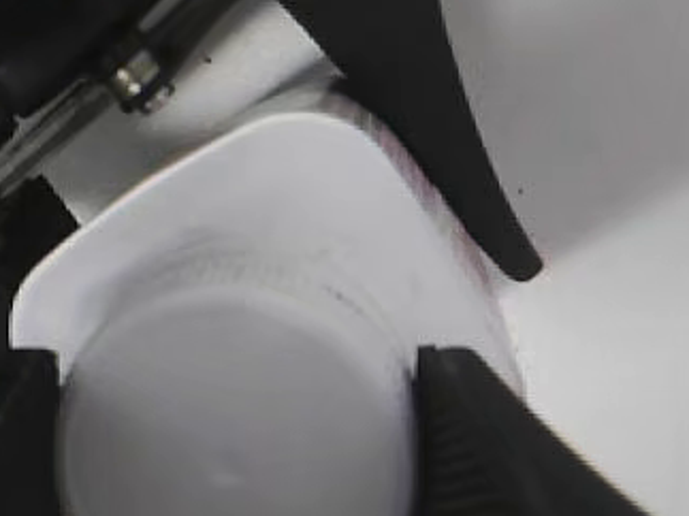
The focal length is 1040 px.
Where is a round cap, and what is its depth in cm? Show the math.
Pixel: (229, 463)
Opposite edges: (60, 462), (412, 445)
Span in pixels = √((412 − 60)² + (462 − 445)²) = 352 px
Actual span ≈ 3.5 cm
Distance from the camera = focal length × actual span ÷ span in pixels = 1040 × 3.5 ÷ 352 = 10.3 cm
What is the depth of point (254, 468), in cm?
10.3
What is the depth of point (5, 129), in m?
0.152
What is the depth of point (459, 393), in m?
0.104
